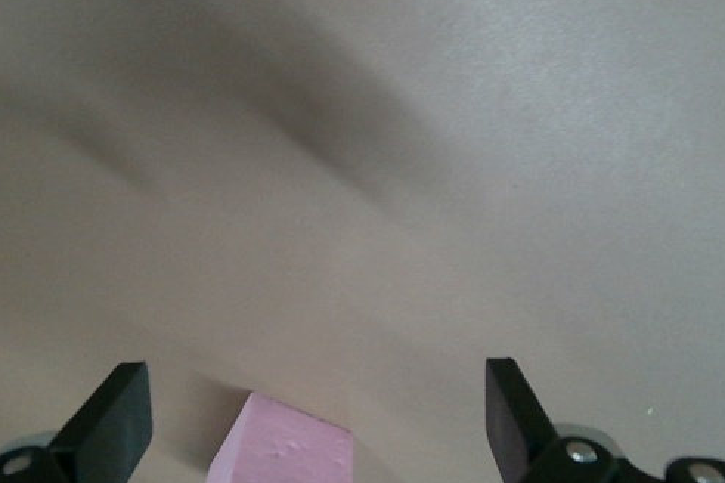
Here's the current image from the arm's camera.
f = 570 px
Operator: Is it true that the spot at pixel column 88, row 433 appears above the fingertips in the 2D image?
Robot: No.
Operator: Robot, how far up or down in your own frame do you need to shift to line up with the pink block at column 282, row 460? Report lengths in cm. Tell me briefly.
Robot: 9.6 cm down relative to the gripper axis.
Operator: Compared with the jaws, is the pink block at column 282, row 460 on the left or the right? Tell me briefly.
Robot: Left for the pink block at column 282, row 460.
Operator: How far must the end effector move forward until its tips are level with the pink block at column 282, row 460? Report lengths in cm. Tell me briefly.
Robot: 9.8 cm.
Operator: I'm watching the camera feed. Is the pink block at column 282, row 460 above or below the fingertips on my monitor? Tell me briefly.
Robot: In the camera image, the pink block at column 282, row 460 is below the fingertips.
